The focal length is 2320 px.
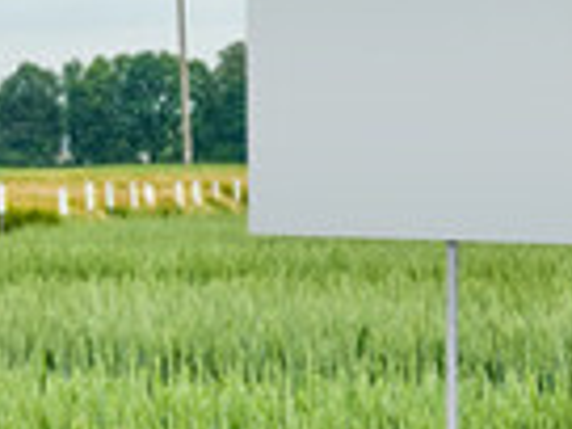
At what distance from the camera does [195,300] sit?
12.0m

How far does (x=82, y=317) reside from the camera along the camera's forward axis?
10.6m

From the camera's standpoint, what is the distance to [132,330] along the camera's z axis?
9766mm

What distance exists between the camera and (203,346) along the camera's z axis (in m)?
9.21

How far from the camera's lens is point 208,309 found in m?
11.3

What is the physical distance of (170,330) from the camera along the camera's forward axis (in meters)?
9.66

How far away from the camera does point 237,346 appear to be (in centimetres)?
908

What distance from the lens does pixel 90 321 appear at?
1017 centimetres

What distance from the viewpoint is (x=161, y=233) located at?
88.8 feet
